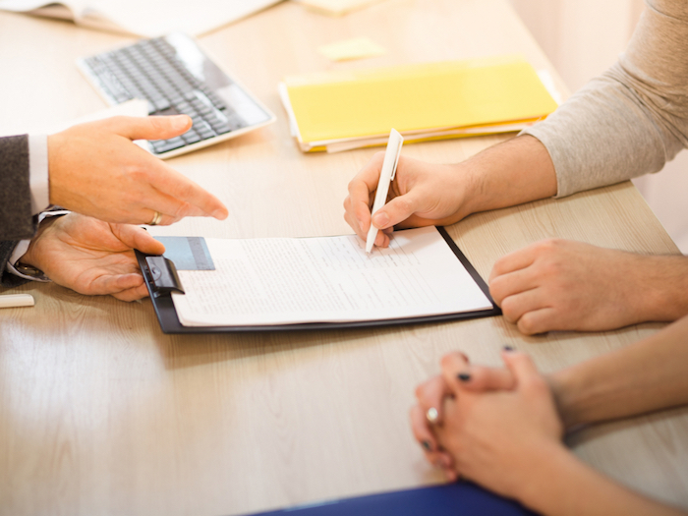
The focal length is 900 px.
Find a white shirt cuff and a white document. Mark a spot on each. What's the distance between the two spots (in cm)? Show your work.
White shirt cuff: pixel (38, 172), depth ≈ 76.8 cm
White document: pixel (325, 280), depth ≈ 80.7 cm
Gap across the image ≈ 26.2 cm
Depth gap = 80.7 - 76.8 = 3.9 cm
Distance = sqrt(gap across the image^2 + depth gap^2) = sqrt(26.2^2 + 3.9^2) = 26.5 cm
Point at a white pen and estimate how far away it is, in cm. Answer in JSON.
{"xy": [384, 181], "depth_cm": 84.6}
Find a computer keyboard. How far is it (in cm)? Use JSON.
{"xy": [178, 89], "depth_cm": 110.3}
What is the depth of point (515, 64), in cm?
113.0
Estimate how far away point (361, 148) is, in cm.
102.1
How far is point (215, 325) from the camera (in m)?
0.747
